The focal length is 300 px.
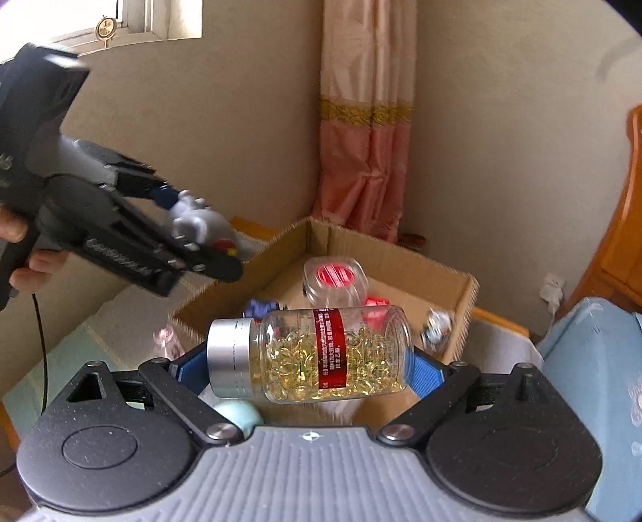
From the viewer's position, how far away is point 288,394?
107 mm

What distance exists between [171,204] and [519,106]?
93.2 centimetres

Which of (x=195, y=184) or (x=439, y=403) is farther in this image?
(x=195, y=184)

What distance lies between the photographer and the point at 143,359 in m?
0.308

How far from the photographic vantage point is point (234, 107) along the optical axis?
50.3 centimetres

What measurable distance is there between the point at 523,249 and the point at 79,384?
1103 millimetres

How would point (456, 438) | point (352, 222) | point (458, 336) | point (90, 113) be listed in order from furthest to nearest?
point (352, 222), point (90, 113), point (458, 336), point (456, 438)

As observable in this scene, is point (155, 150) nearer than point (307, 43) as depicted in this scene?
Yes

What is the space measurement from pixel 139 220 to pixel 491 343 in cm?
39.9

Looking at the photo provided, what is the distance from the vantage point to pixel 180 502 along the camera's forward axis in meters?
0.035

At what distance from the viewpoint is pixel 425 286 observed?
1.219ft

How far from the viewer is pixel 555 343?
0.659 m

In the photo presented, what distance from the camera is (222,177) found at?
22.03 inches

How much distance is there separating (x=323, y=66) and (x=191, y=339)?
2.173 feet

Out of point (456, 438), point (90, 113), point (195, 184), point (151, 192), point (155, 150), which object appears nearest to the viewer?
point (456, 438)

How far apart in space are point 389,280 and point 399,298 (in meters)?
0.028

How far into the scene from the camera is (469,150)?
2.562 ft

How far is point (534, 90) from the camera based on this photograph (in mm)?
548

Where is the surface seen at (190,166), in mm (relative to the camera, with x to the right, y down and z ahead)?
(-214, -198, 485)

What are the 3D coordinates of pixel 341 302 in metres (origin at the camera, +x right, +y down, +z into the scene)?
(0.036, 0.029, 0.335)

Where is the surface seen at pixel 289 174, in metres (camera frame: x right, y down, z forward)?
(-0.052, -0.262, 0.745)

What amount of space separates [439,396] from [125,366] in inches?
13.72

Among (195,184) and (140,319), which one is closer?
(140,319)
